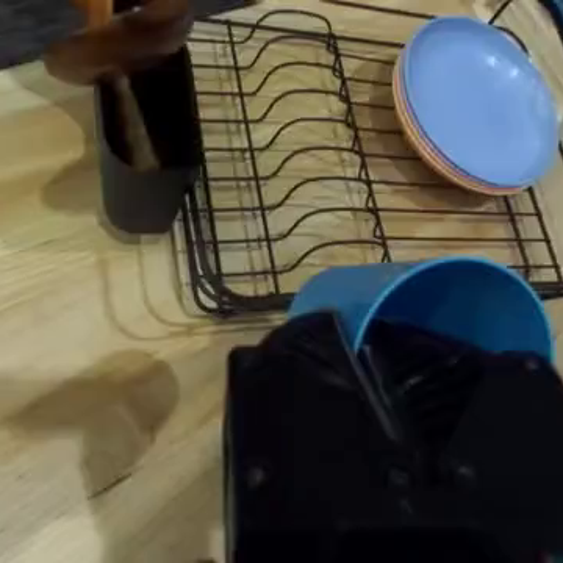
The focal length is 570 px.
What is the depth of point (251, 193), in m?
0.482
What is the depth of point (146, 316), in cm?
41.8
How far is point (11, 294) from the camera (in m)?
0.394
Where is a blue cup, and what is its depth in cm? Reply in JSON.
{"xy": [480, 313], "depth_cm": 21.8}
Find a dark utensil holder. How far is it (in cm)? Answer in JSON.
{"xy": [144, 193], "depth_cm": 33.5}
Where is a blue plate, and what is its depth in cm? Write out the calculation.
Pixel: (477, 91)
Edges: (414, 35), (547, 168)
Size in pixels = √((547 − 414)² + (168 − 35)²) = 188 px
True size ≈ 17.7 cm
Distance = focal length × true size ÷ size in pixels = 570 × 17.7 ÷ 188 = 53.7 cm
